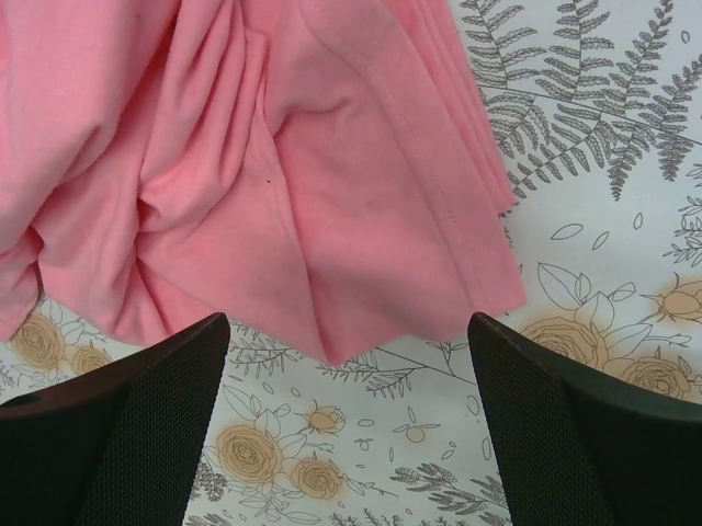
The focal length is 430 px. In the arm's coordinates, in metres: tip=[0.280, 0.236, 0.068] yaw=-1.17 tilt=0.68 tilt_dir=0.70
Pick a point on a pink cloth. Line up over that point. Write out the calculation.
Pink cloth: pixel (281, 164)
Going straight down, the gripper lands at: (374, 285)
Offset right in the image ≈ -0.041 m
Offset up in the image ≈ 0.053 m
Image right, in the arm's axes = (cos(yaw), sin(yaw)) = (cos(-1.17), sin(-1.17)) = (0.390, -0.921)
Image up, in the arm's axes = (-sin(yaw), cos(yaw)) = (0.921, 0.390)
Move = offset right × image right + offset up × image up = -0.041 × (0.390, -0.921) + 0.053 × (0.921, 0.390) = (0.033, 0.058) m
Goal = tip + move = (0.280, 0.236) + (0.033, 0.058) = (0.313, 0.294) m
Length of the move = √(0.033² + 0.058²) = 0.067 m
Lined up before moving (within 0.02 m)? 0.067 ≥ 0.02, so no
